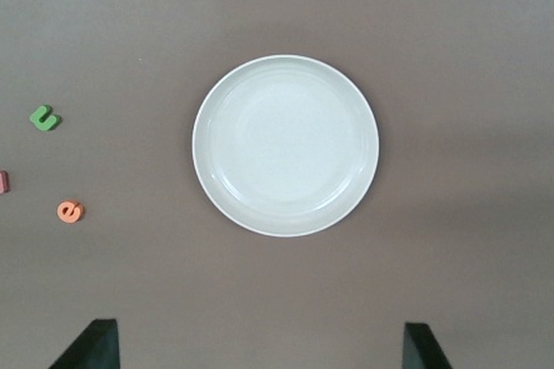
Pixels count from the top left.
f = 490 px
vertical offset, wrist-cam image, gripper line to the beige plate at (x=287, y=145)
Answer in m. Just the number. Positive means up.
Answer: 0.029
I need the approach-axis distance from the fingertips to the beige plate at (x=287, y=145). Answer in m. Just the number.
Answer: 0.379
What lateral correction lines the TCP up with the beige plate at (x=287, y=145)? Answer in m. Just the number. Count right as positive.
Answer: 0.003
